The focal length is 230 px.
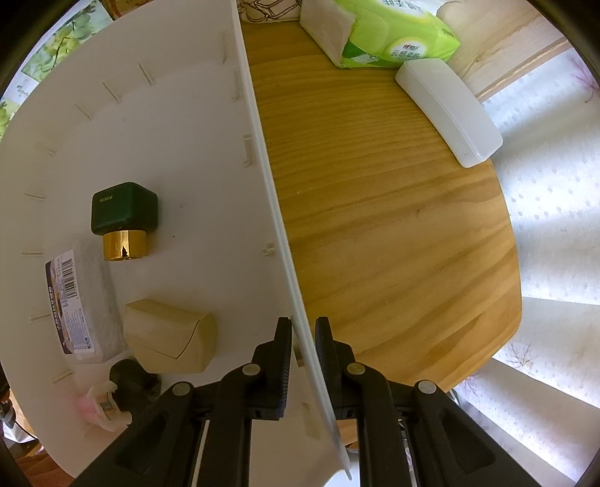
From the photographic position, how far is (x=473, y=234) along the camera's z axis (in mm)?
195

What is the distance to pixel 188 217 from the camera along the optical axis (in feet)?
0.440

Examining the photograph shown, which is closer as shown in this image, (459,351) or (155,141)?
(155,141)

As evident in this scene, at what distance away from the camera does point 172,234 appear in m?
0.132

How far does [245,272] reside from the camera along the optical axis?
5.32 inches

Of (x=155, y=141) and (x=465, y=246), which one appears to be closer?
(x=155, y=141)

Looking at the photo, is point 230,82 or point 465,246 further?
point 465,246

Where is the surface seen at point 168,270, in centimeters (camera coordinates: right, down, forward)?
(-8.7, 0.5, 13.1)

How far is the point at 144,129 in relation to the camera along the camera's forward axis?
139mm

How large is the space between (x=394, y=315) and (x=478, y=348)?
0.139m

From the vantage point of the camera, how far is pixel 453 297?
0.628 feet

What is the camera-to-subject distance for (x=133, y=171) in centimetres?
13.7

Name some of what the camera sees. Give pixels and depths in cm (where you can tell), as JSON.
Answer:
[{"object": "white bin", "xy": [195, 142], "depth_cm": 14.0}, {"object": "tan box", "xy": [168, 341]}, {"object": "green-capped bottle", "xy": [122, 221]}]

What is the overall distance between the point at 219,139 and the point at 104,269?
13.1 centimetres

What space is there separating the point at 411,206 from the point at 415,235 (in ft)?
0.084

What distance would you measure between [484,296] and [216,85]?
0.337 metres

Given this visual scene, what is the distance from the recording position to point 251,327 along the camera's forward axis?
132mm

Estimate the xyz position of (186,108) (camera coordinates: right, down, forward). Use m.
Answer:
(-0.096, -0.127, 0.141)
